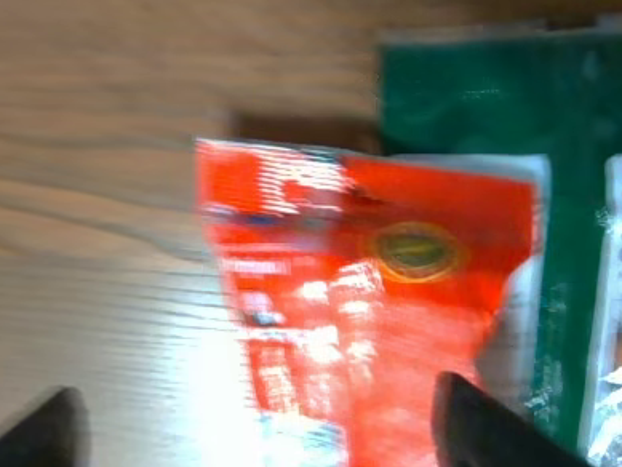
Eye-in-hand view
Query: If this photo were mirrored by mistake, on which side of the red packet near (363, 301) would the green package near (573, 237) appear, left or right?
Result: left
Query: Seen through the front of a slide of this image, which side holds the green package near (573, 237), left or right?
Result: right
